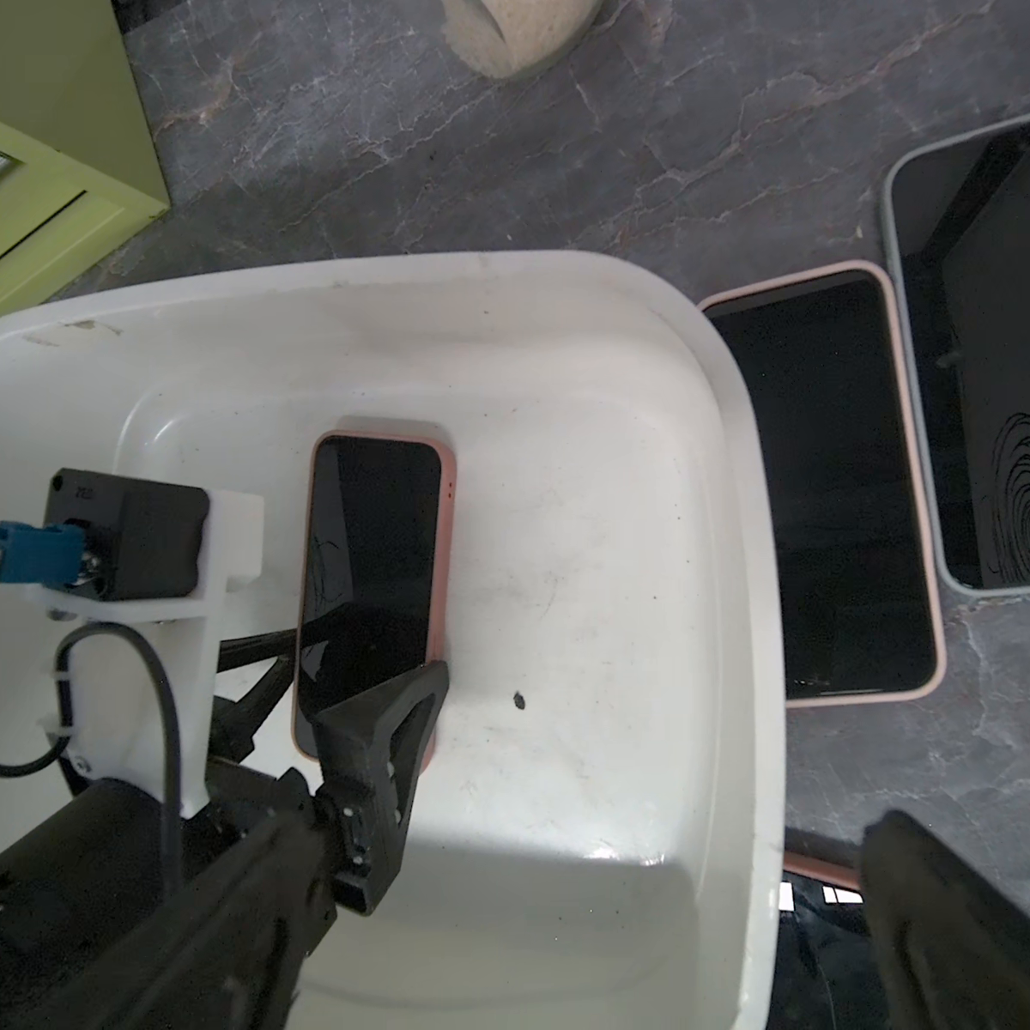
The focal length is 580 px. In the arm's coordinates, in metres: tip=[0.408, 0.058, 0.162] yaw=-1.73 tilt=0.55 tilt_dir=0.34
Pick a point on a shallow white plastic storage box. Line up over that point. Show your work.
Shallow white plastic storage box: pixel (749, 534)
Spot straight below the gripper: (694, 650)
Error right in the picture: about 0.023 m
Error up in the picture: about 0.046 m
Picture right, in the arm's axes = (cos(yaw), sin(yaw)) = (cos(-1.73), sin(-1.73)) = (-0.159, -0.987)
Picture up, in the arm's axes = (-sin(yaw), cos(yaw)) = (0.987, -0.159)
Move = error right * picture right + error up * picture up = 0.023 * (-0.159, -0.987) + 0.046 * (0.987, -0.159) = (0.042, -0.030) m
Goal = tip + move = (0.408, 0.058) + (0.042, -0.030) = (0.450, 0.028) m
Distance to move = sqrt(0.042^2 + (-0.030)^2) = 0.052 m
Lined up already (within 0.02 m)? 0.052 >= 0.02, so no
